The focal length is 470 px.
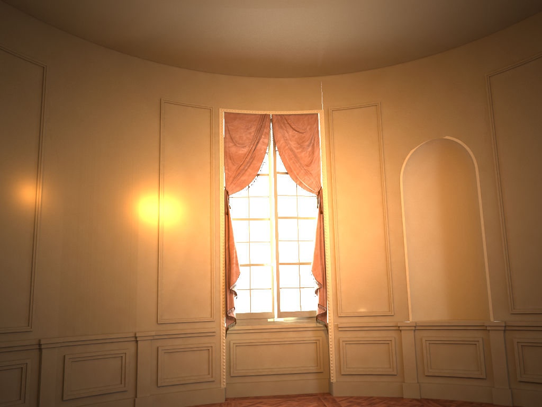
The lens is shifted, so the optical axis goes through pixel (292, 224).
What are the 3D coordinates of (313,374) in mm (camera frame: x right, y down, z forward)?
(274, 1955, 6135)

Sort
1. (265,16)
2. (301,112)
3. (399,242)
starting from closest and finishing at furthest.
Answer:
(265,16)
(399,242)
(301,112)

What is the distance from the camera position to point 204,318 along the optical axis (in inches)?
227

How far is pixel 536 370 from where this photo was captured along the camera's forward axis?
4.94 meters

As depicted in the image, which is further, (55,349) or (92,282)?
(92,282)

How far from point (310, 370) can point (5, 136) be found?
4386 millimetres

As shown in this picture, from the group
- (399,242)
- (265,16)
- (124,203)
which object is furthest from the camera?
(399,242)

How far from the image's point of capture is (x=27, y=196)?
4.75 m

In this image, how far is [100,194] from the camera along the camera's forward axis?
5356mm

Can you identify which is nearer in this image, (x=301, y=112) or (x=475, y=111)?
(x=475, y=111)

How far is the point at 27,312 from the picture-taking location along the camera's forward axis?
4.61 meters

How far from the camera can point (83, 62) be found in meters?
5.42

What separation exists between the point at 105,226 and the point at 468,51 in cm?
483

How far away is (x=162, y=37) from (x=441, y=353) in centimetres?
495

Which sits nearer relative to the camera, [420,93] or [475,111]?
[475,111]

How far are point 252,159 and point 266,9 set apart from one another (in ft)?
6.31

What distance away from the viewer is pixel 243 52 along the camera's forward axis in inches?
231

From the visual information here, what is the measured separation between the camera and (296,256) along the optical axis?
20.7 ft

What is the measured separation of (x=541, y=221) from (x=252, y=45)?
3877 millimetres

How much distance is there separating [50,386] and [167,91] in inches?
145

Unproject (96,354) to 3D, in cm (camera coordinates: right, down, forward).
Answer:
(-211, 139, 506)

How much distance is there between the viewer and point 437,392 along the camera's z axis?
5.49 m

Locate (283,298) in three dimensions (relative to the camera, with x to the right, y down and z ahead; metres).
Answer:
(-0.12, 0.96, 6.16)
